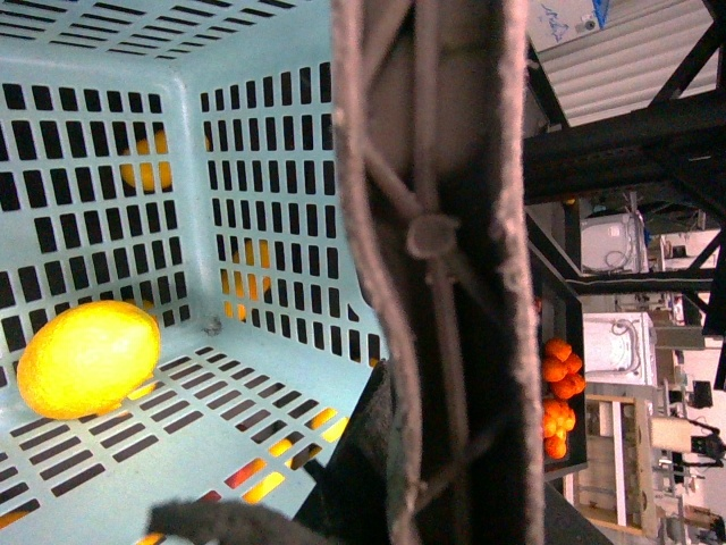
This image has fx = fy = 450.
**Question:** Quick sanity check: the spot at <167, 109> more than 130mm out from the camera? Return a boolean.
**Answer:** True

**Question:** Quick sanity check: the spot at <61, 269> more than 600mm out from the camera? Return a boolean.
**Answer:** False

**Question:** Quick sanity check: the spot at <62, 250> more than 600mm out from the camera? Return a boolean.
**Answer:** False

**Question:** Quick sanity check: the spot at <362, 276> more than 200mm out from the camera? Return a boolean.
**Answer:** False

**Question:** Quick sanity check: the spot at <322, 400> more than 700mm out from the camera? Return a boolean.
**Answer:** False

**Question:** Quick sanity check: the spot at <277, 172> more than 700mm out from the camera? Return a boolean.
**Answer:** False

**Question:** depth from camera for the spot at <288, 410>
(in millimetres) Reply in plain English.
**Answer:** The range from the camera to the spot at <288, 410> is 287mm.

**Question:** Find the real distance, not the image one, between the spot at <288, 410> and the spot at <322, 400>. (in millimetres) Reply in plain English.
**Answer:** Measured point to point, the spot at <288, 410> and the spot at <322, 400> are 22mm apart.

